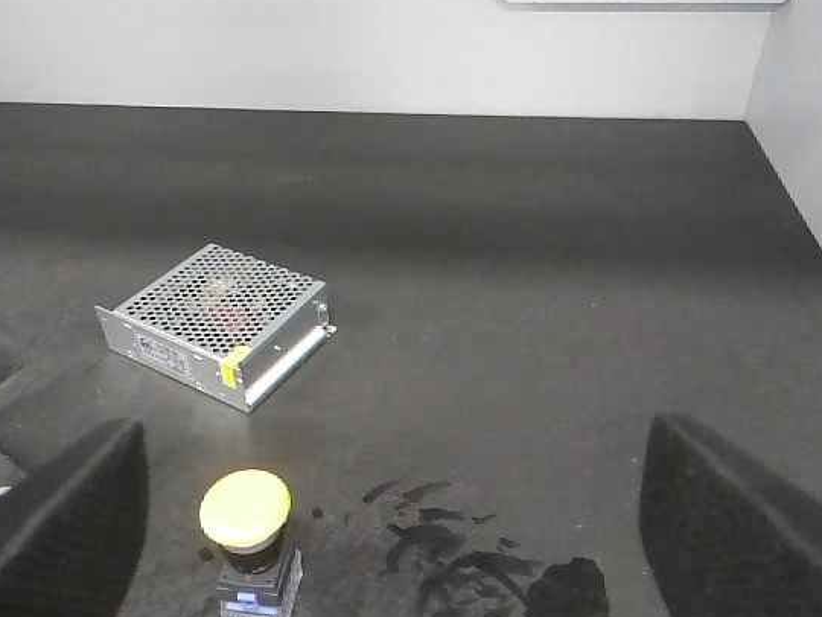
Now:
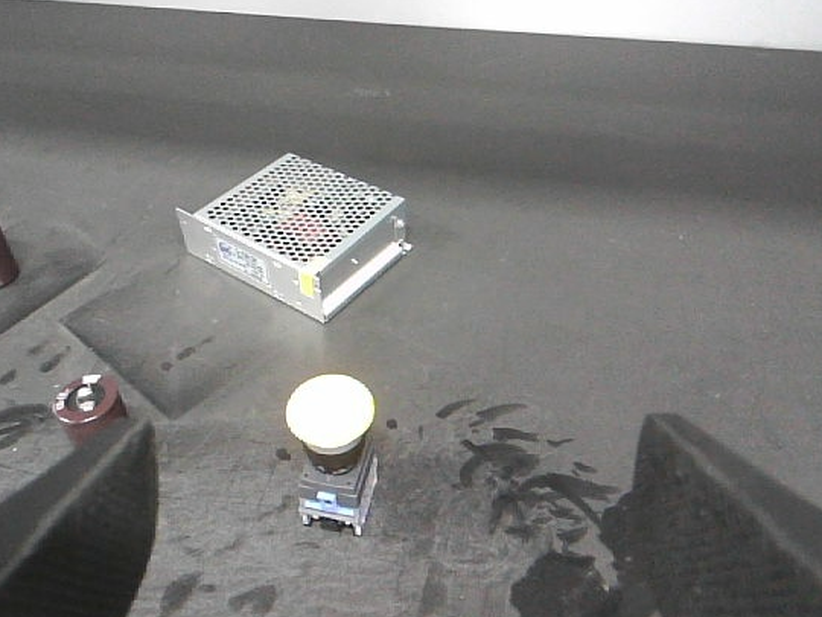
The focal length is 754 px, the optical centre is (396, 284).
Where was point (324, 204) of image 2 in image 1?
[246, 293]
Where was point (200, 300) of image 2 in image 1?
[121, 398]
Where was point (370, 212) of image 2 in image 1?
[292, 298]
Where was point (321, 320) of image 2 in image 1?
[246, 410]
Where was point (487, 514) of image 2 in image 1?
[414, 599]
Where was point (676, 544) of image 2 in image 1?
on the gripper
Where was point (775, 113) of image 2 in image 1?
[678, 180]
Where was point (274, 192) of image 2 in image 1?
[196, 284]
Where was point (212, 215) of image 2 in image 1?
[132, 311]
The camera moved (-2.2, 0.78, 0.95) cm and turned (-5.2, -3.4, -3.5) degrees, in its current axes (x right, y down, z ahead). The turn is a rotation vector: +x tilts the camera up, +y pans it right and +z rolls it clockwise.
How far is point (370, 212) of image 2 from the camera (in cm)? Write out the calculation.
Match in image 1: (292, 298)
Lens distortion: small
Corrected for the turn = (292, 298) rotated by (5.2, 3.4, 3.5) degrees = (338, 225)
Parallax in x = 338 - 370 = -32 px
Pixels from centre = 338 - 396 = -58 px
Depth = (focal length * move right - pixels from centre * move ahead) / parallax = (754 * (-2.2) - (-58) * 0.95) / (-32) = (-1658.8 - (-55.1)) / (-32) = -1603.7 / (-32) = 50.1 cm
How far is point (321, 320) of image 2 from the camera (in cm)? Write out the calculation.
Match in image 1: (246, 410)
Lens distortion: small
Corrected for the turn = (246, 410) rotated by (5.2, 3.4, 3.5) degrees = (288, 332)
Parallax in x = 288 - 321 = -33 px
Pixels from centre = 288 - 396 = -108 px
Depth = (focal length * move right - pixels from centre * move ahead) / parallax = (754 * (-2.2) - (-108) * 0.95) / (-33) = (-1658.8 - (-102.6)) / (-33) = -1556.2 / (-33) = 47.2 cm
